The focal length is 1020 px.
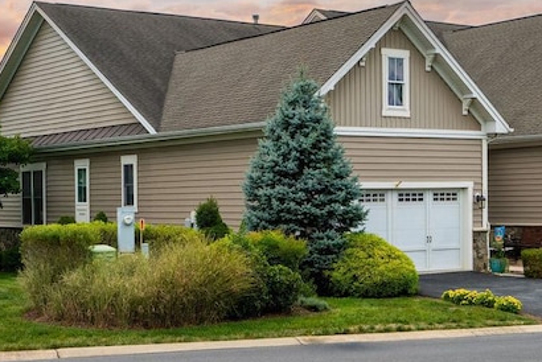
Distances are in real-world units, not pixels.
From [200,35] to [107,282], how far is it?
19627 mm

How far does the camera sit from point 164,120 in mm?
27795

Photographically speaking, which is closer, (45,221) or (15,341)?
(15,341)

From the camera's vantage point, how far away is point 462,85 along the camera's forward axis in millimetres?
27151

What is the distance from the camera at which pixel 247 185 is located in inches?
907

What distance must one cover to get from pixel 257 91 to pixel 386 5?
393 centimetres

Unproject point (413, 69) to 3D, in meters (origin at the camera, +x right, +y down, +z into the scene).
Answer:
(3.66, -2.88, 26.41)

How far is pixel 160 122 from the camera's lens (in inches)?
1096

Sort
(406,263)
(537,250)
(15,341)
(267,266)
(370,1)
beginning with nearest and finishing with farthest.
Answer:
(15,341) < (267,266) < (406,263) < (537,250) < (370,1)

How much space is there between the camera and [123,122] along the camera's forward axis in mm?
29194

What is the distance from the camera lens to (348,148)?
25250mm

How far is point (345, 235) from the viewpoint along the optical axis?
2284cm

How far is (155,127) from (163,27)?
8.16 metres

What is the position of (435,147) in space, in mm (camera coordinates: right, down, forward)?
(4313, -889, 27003)

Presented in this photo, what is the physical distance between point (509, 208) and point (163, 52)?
39.2 ft

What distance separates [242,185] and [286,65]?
15.2 ft

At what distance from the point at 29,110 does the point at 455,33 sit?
1710 centimetres

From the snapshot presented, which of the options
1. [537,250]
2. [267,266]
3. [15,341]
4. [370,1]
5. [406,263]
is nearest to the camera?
[15,341]

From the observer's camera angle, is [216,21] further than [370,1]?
No

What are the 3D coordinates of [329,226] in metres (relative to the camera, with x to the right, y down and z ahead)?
(1.29, 1.00, 22.55)

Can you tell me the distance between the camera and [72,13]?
32552mm

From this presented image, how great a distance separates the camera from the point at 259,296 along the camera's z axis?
58.7ft

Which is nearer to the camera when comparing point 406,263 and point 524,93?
point 406,263
